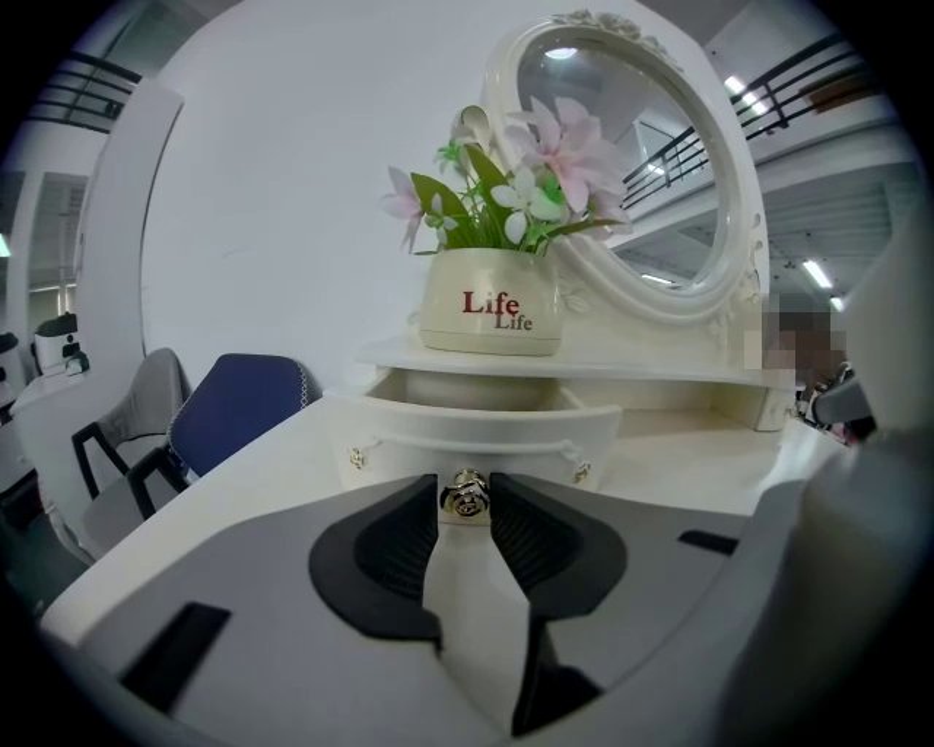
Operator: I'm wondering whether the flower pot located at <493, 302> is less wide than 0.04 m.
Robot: Nope.
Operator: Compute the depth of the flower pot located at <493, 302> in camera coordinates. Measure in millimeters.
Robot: 146
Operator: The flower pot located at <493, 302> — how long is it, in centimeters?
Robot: 10.6
